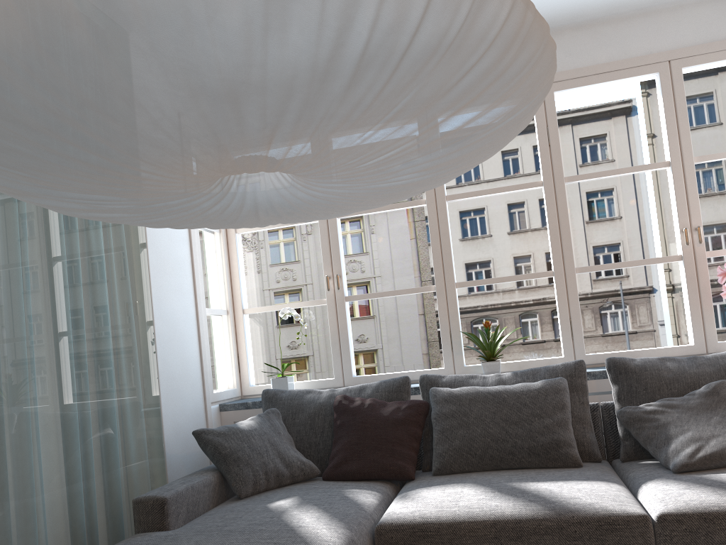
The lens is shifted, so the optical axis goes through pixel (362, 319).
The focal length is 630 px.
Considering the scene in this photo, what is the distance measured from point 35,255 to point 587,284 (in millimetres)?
55964

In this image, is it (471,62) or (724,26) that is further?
(724,26)

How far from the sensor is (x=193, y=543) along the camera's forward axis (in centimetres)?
215

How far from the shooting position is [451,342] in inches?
148

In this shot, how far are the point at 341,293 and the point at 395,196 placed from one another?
7.20 ft

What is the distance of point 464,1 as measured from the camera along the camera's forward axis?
3.32 ft

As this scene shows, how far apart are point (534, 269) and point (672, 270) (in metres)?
11.6

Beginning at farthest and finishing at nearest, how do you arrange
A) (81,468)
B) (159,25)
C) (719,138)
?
(719,138) → (81,468) → (159,25)

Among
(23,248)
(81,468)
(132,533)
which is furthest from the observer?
(132,533)

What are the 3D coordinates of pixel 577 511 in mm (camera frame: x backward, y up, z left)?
(-2168, -662, -742)

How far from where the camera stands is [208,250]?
37021 millimetres

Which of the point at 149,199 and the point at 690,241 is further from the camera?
the point at 690,241

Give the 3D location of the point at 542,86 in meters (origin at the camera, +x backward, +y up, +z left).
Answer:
(-1.36, 0.50, -0.39)

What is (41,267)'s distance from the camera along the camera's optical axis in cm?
243

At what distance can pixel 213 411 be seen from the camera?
3667 mm

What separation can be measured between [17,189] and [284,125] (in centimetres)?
69

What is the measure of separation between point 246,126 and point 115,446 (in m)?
2.05

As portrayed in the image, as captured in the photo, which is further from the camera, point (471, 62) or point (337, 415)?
point (337, 415)

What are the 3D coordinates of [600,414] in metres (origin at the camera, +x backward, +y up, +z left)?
(-3.06, -0.46, -1.16)

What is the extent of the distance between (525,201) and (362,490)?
57147 millimetres

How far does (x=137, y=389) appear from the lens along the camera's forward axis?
9.70ft

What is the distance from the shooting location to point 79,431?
8.30 feet

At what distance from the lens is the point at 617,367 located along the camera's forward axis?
2.98m
